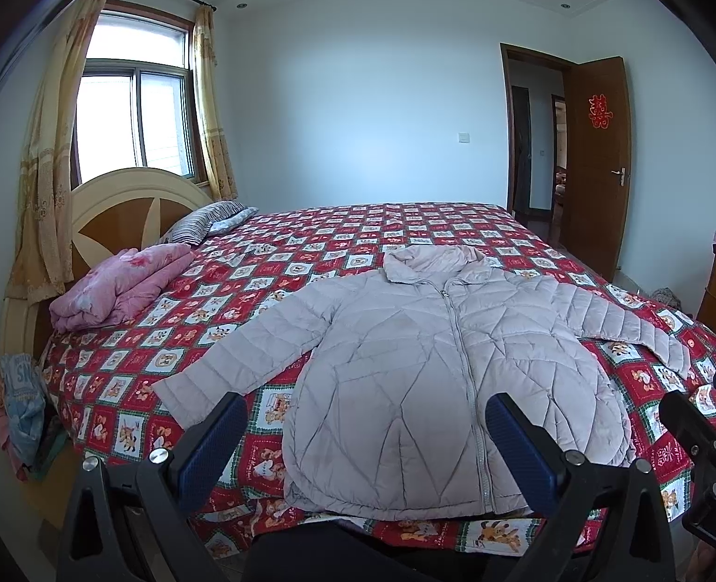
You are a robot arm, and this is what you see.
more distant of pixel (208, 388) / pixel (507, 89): Pixel (507, 89)
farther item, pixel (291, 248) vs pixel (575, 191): Pixel (575, 191)
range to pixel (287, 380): 17.9 inches
